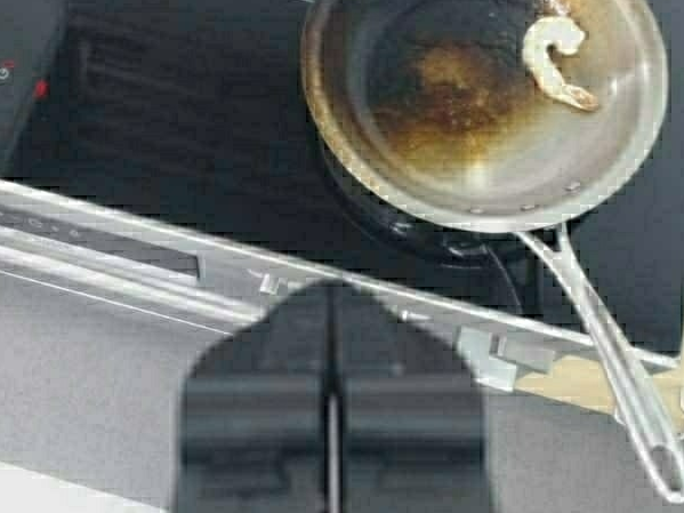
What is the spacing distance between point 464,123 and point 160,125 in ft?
0.593

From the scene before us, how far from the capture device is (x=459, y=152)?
0.444 m

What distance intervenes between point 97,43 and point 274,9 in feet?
0.363

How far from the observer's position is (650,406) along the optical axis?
13.57 inches

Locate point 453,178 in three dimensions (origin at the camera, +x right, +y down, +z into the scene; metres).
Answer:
(0.065, -0.045, 0.437)

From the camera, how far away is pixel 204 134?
44.8 centimetres

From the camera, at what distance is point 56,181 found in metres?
0.439

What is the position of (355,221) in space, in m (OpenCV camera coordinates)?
(0.008, -0.020, 0.436)

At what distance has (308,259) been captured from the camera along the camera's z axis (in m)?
0.429

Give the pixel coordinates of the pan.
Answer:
(617, 147)

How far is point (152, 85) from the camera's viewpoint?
0.457 meters

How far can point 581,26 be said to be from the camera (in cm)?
45.9

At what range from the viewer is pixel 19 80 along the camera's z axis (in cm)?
45.7

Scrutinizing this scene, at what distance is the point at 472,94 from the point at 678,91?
130 mm

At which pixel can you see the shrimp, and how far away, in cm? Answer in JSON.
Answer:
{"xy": [537, 53], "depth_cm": 46.1}

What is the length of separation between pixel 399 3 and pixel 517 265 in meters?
0.174
